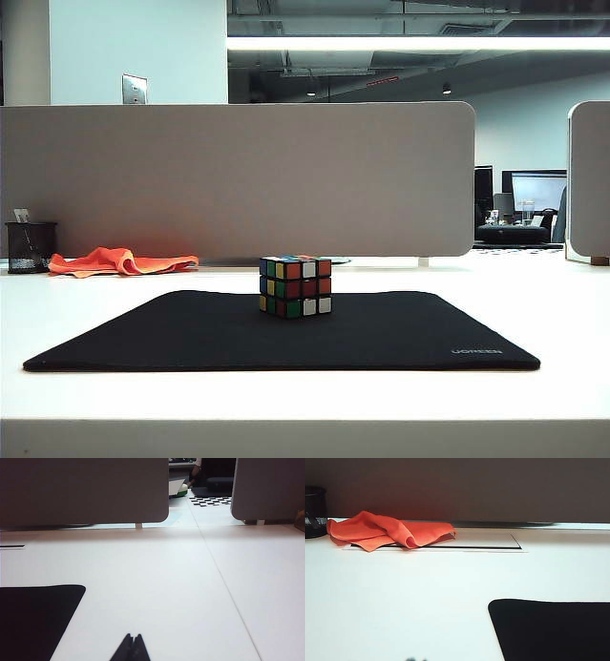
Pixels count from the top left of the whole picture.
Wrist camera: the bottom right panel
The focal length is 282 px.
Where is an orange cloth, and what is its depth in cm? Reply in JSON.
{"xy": [391, 529], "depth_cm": 63.4}
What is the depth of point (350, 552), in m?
0.578
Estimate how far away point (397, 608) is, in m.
0.411
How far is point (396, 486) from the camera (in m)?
0.679
